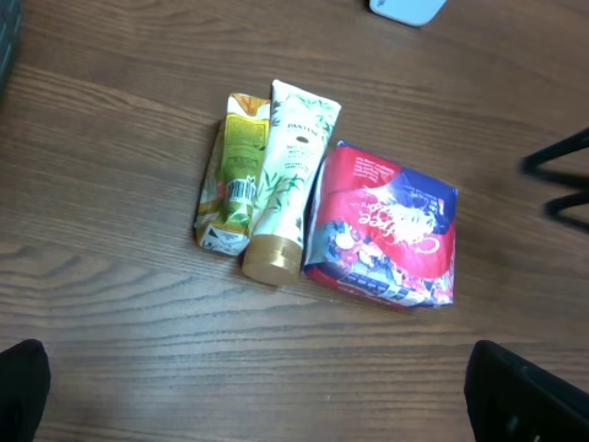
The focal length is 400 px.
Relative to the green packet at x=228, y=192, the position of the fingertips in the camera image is lower.
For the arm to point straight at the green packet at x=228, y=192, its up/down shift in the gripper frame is 44 mm down.
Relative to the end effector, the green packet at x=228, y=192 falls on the left.
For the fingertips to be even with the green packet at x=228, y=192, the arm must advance 219 mm.
